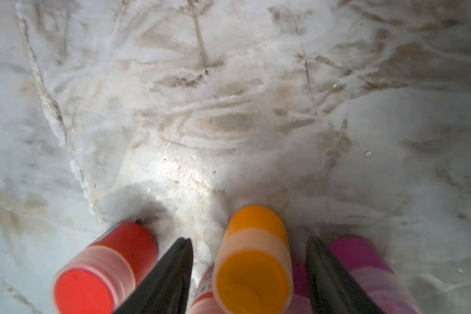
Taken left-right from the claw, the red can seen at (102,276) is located 6.7 centimeters left.
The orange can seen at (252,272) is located 1.4 centimeters from the end effector's fingertips.
